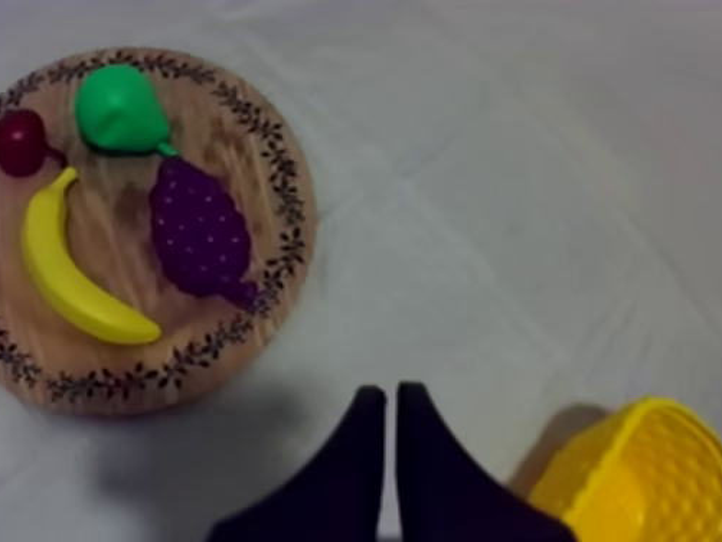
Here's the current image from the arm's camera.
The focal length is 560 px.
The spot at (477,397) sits 0.416 meters from the camera.
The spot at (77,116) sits 0.363 meters from the camera.
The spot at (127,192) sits 0.390 meters from the camera.
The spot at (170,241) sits 0.342 meters from the camera.
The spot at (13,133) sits 0.338 meters from the camera.
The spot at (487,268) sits 0.461 meters from the camera.
